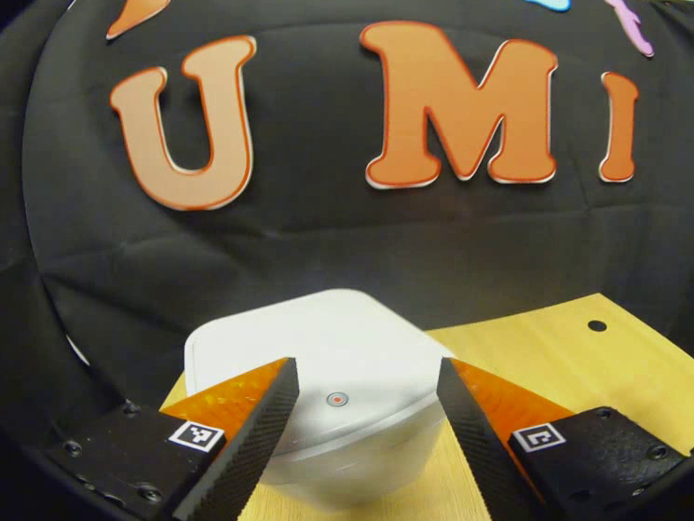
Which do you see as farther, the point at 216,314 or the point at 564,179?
the point at 216,314

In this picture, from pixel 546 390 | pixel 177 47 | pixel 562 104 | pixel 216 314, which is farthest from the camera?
pixel 216 314

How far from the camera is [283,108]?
1.281 ft

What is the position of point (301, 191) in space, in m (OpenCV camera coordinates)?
(-0.074, -0.125, 0.464)

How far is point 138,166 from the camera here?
1.406 ft

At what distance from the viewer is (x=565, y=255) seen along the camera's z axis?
57.8 centimetres

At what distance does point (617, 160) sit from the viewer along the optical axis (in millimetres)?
439

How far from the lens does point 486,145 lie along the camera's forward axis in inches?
16.59

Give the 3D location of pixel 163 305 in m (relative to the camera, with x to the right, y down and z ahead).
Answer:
(-0.422, 0.122, 0.588)

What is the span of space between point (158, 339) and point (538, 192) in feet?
3.149

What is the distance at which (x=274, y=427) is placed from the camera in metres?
0.110

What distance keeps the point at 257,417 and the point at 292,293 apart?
1.645ft

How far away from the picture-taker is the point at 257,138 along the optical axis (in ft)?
1.348

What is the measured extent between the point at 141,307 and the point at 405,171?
26.01 inches

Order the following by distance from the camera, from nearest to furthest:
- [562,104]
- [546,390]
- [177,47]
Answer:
[177,47]
[562,104]
[546,390]

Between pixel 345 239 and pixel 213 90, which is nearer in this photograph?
pixel 213 90

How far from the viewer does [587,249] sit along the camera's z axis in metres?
0.572

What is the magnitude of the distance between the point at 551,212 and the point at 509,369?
383 mm

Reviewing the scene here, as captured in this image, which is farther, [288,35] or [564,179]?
[564,179]

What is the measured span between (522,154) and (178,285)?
0.736 metres

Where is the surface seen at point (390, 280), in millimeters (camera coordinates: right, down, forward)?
(85, 44, 576)

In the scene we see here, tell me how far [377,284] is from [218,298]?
0.339 metres

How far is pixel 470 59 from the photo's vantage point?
0.343m
